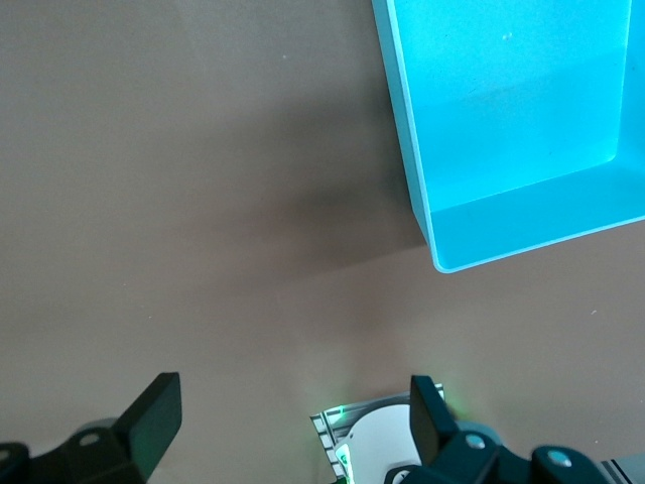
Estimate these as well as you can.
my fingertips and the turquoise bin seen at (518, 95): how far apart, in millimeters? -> About 350mm from the turquoise bin seen at (518, 95).
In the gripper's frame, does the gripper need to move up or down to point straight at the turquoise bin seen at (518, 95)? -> Shift up.
